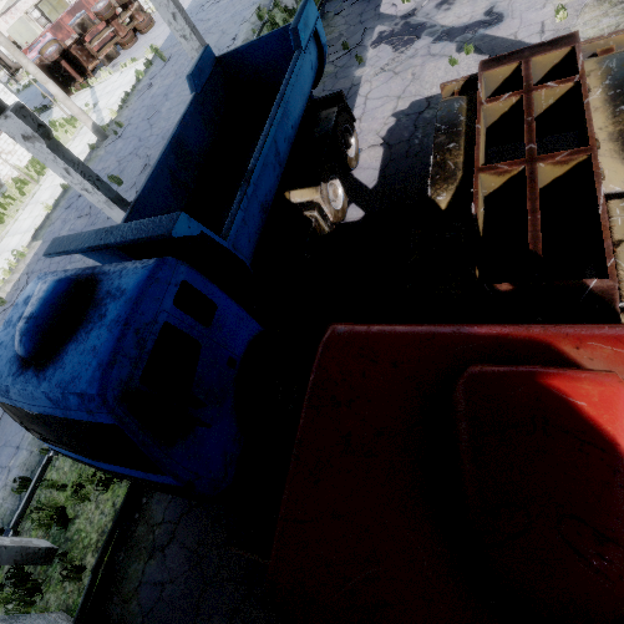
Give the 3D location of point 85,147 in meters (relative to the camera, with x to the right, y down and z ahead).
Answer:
(-11.65, -8.48, 19.66)

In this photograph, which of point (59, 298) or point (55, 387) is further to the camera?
point (59, 298)

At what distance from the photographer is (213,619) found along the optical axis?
19.6 ft

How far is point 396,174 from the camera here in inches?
340

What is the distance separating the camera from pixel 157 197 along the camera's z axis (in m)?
7.41

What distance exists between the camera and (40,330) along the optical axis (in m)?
4.29

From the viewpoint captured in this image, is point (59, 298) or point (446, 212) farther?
point (446, 212)

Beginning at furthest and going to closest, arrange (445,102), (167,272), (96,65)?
(96,65)
(445,102)
(167,272)

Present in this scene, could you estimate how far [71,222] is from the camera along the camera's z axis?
15.6 metres

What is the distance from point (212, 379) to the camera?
4914 millimetres

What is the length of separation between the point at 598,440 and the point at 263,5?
22518 millimetres

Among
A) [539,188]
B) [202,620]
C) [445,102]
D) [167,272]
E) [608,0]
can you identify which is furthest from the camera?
[608,0]

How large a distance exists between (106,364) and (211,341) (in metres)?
1.30

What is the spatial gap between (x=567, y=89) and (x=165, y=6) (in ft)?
34.3

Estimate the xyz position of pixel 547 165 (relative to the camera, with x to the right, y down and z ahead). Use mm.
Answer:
(3062, -1930, 5190)

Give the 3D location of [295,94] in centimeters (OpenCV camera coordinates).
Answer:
(-30, -400, 706)

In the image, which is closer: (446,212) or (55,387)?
(55,387)

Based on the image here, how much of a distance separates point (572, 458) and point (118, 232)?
5131 millimetres

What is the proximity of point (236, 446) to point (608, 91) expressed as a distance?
7029mm

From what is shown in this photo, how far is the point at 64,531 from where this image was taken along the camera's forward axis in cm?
803

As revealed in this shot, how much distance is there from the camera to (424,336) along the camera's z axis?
8.34 ft

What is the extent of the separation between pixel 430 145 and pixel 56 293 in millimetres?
7714

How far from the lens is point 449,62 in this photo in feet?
31.0
